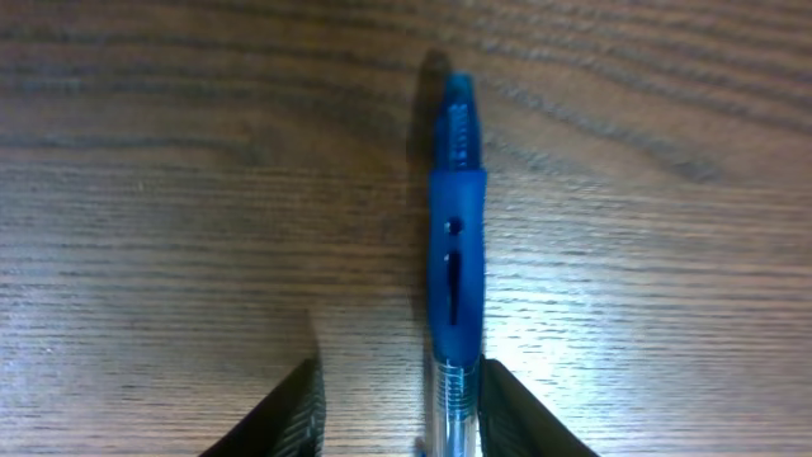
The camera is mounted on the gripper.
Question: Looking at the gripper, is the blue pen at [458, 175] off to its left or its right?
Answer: right

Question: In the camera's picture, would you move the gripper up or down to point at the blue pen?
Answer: up

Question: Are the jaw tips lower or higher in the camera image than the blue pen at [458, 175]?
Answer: lower

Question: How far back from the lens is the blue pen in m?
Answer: roughly 0.077 m

